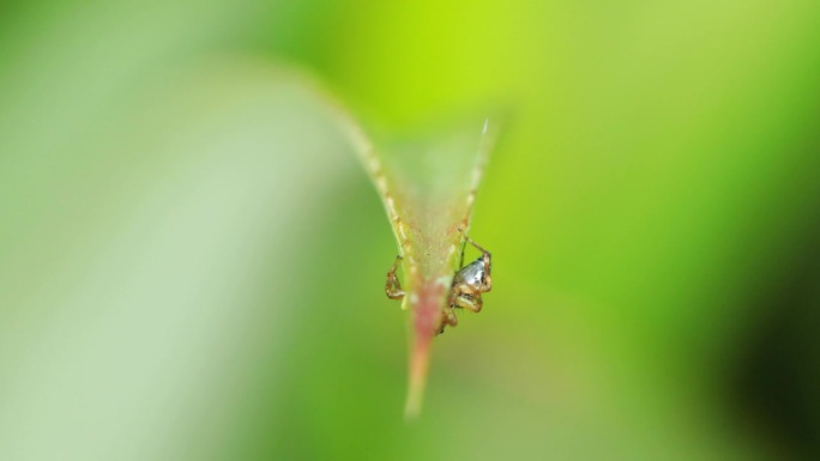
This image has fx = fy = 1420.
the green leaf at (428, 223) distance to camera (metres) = 0.070
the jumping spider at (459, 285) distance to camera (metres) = 0.087
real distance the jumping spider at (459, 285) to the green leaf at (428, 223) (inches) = 0.7
